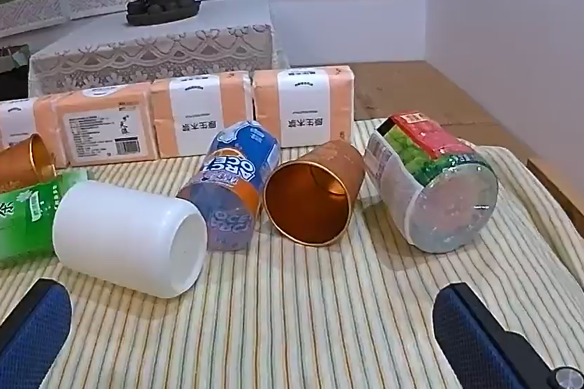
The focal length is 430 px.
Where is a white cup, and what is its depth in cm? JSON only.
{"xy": [125, 236], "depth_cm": 27.2}
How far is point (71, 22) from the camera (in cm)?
171.7
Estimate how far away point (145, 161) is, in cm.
49.5
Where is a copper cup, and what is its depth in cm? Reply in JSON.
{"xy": [24, 164], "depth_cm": 39.3}
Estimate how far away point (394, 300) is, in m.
0.28
